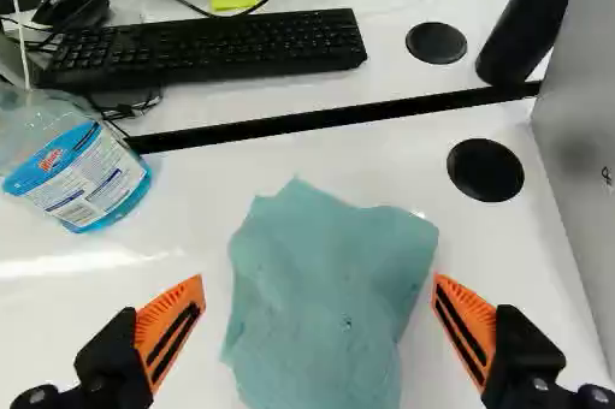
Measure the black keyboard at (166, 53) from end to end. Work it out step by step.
True size ≈ 43.0 cm
Opposite edges: (50, 63), (359, 37)
Apparent size = √((359 − 50)² + (63 − 37)²) = 310 px
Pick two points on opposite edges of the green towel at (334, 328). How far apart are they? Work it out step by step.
True size ≈ 15.3 cm
Opposite edges: (232, 307), (396, 341)
Apparent size = √((396 − 232)² + (341 − 307)²) = 167 px
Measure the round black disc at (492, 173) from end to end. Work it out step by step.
True size ≈ 9.0 cm
Opposite edges: (450, 153), (521, 188)
Apparent size = √((521 − 450)² + (188 − 153)²) = 79 px
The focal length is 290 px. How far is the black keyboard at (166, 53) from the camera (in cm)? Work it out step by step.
Distance = focal length × true size ÷ apparent size = 290 × 43.0 ÷ 310 = 40.2 cm
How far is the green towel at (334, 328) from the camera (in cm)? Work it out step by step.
Distance = focal length × true size ÷ apparent size = 290 × 15.3 ÷ 167 = 26.6 cm
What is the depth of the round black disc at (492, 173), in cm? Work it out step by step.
Distance = focal length × true size ÷ apparent size = 290 × 9.0 ÷ 79 = 33.0 cm
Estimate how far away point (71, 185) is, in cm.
26.8
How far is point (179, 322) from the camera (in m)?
0.153
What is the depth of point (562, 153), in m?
0.298
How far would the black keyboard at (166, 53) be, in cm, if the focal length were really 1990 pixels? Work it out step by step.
Distance = focal length × true size ÷ apparent size = 1990 × 43.0 ÷ 310 = 276.0 cm
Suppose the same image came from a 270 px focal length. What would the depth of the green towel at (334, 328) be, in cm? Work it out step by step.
Distance = focal length × true size ÷ apparent size = 270 × 15.3 ÷ 167 = 24.7 cm
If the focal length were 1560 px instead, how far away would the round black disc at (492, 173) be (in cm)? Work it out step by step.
Distance = focal length × true size ÷ apparent size = 1560 × 9.0 ÷ 79 = 177.7 cm
